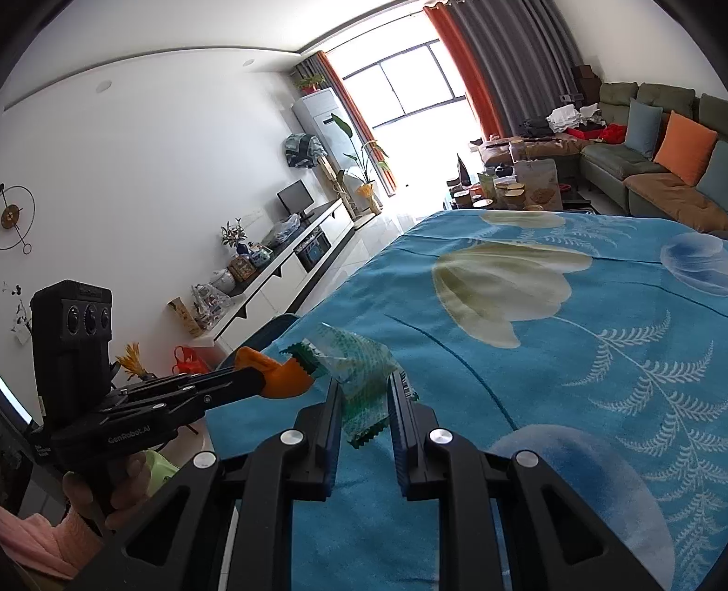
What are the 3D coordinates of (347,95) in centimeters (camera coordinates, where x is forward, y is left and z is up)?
(300.4, 21.0, 256.5)

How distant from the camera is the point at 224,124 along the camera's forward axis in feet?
7.01

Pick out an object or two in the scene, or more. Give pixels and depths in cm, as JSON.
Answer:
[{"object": "bright blue cloth", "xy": [523, 364], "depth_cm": 16.4}]

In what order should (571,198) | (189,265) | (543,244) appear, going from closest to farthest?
(543,244) < (571,198) < (189,265)

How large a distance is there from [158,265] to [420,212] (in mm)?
2381

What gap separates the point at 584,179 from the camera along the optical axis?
1.57 m

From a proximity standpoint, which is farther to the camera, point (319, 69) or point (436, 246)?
point (319, 69)

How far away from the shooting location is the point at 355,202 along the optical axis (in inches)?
129.73

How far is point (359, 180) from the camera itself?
3235 millimetres

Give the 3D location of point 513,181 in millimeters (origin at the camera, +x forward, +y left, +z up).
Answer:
(952, -585, 457)

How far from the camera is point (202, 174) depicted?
1.91 meters

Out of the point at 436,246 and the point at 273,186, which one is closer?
the point at 436,246

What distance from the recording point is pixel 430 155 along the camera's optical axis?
359.4 centimetres

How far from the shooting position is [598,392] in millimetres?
119

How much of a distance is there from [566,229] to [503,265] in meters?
0.10

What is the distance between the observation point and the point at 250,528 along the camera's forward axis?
1.63 inches

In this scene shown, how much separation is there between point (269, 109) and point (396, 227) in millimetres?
2058

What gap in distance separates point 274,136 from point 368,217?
1.44 meters
